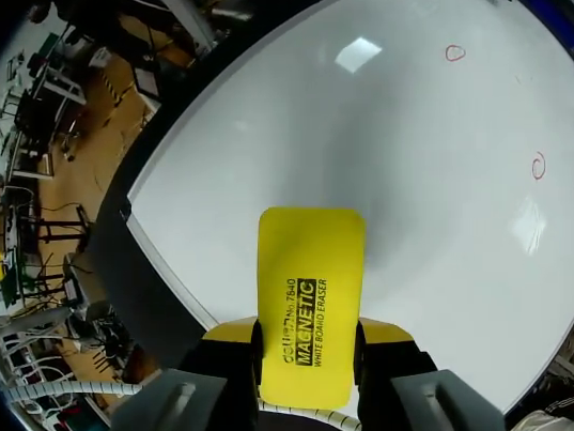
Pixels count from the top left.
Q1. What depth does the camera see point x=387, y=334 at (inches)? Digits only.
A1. 3

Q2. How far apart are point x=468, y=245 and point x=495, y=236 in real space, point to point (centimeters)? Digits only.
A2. 3

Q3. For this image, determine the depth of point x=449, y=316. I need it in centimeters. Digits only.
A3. 14

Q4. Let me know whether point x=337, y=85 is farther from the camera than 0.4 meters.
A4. Nope.

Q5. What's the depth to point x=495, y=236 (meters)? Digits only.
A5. 0.14

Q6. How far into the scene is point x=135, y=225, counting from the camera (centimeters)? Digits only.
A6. 21

